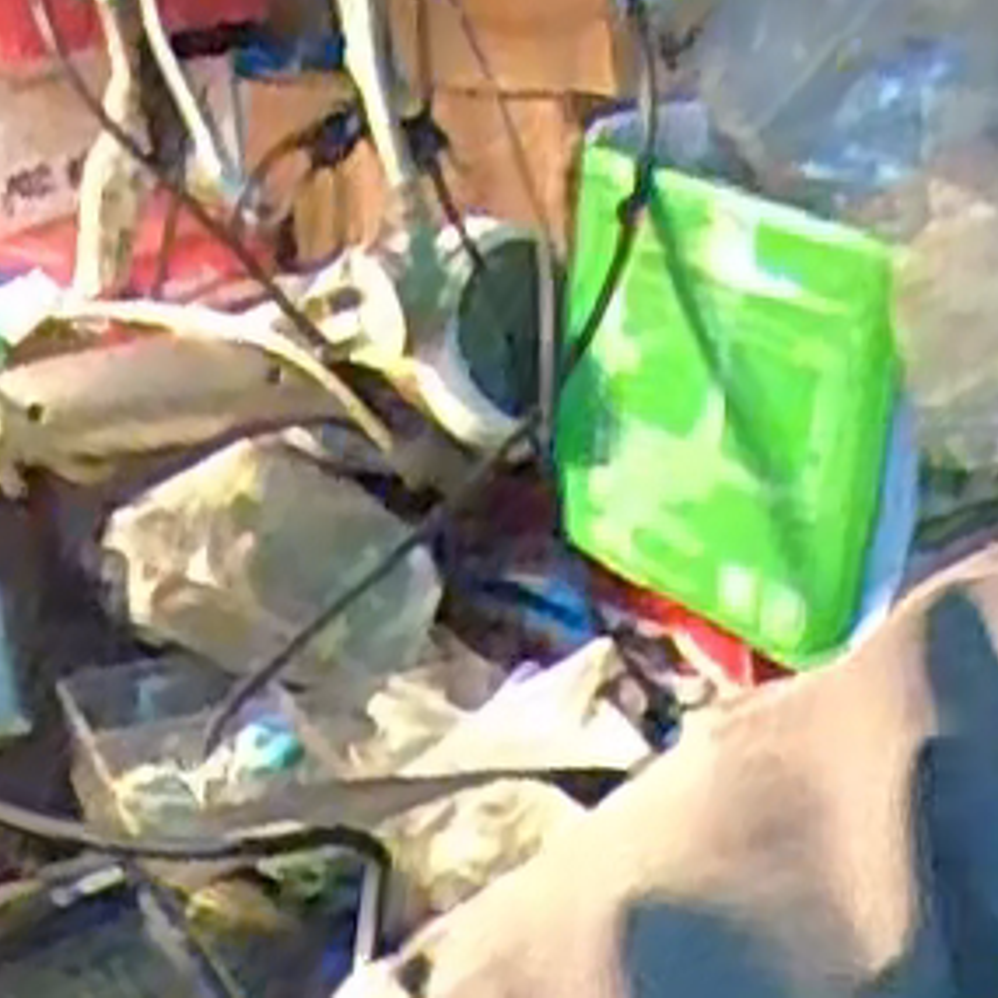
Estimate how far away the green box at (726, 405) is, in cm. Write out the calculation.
Endpoints: (739, 188), (742, 643)
Actual size ~ 13.8 cm
Size in the image = sqrt((742 - 739)**2 + (643 - 188)**2) = 455 px
Focal length ~ 2140 px
Depth = focal length * actual size / size in the image = 2140 * 13.8 / 455 = 64.9 cm
